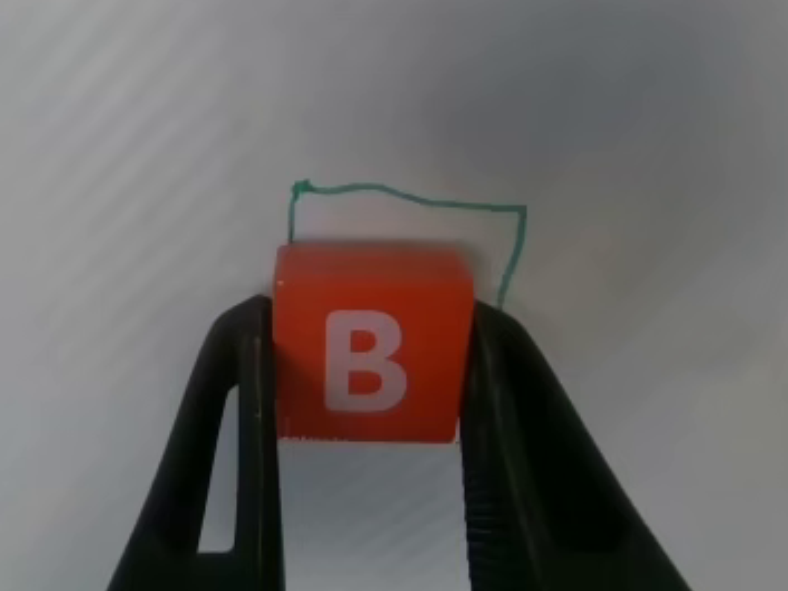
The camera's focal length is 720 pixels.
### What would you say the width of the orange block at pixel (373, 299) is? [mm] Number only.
30

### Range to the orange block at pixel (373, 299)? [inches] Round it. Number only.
4

